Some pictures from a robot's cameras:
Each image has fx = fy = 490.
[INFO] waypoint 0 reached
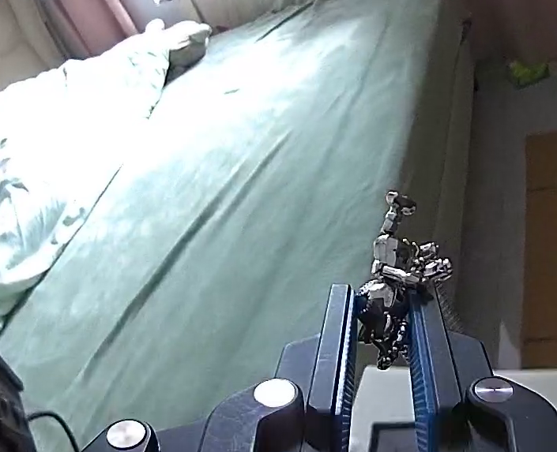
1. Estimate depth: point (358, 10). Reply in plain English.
Point (358, 10) is at a depth of 1272 millimeters.
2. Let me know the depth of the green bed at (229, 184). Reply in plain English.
In this image, the depth of the green bed at (229, 184) is roughly 830 millimeters.
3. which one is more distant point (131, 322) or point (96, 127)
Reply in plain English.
When point (131, 322) and point (96, 127) are compared by camera distance, the farther is point (96, 127).
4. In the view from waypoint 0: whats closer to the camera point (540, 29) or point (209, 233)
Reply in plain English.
In the comparison between point (540, 29) and point (209, 233), the closer to the camera is point (209, 233).
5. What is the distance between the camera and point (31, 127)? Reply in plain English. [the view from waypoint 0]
The estimated depth of point (31, 127) from the camera is 1147 millimeters.
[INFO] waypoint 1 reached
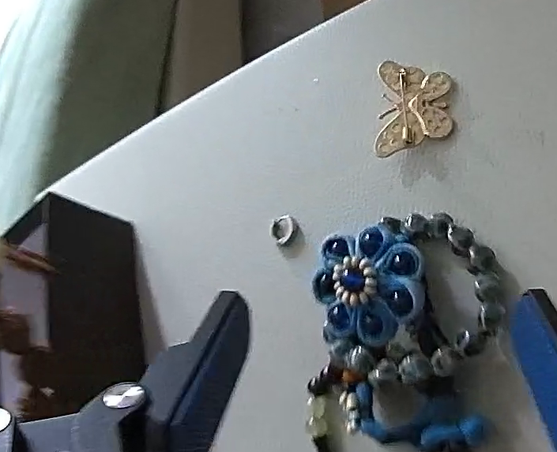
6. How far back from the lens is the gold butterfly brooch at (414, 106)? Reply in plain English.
In camera coordinates, the gold butterfly brooch at (414, 106) has a depth of 173 millimeters.
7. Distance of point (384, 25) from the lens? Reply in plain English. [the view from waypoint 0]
Measured from the camera, point (384, 25) is 1102 millimeters away.
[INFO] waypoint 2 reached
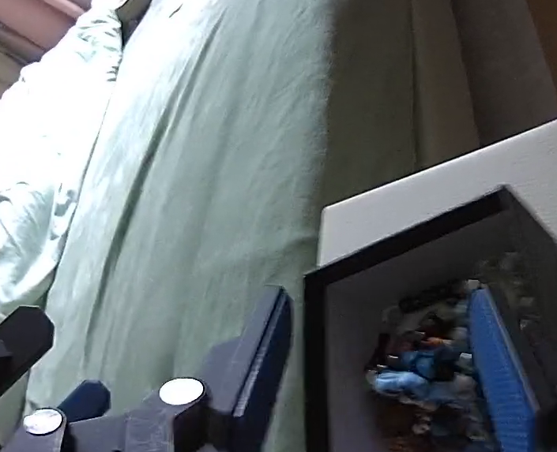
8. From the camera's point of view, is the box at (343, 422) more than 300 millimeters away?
no
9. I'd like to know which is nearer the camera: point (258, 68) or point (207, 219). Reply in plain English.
Of point (258, 68) and point (207, 219), the lower depth value goes to point (207, 219).
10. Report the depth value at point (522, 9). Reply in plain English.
The distance from the camera to point (522, 9) is 808 millimeters.
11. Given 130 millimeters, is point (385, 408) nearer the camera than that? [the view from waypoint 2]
no
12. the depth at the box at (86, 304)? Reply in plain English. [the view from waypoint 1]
The box at (86, 304) sits 224 millimeters from the camera.
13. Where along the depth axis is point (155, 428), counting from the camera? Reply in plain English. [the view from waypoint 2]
Point (155, 428) has a depth from the camera of 75 millimeters.
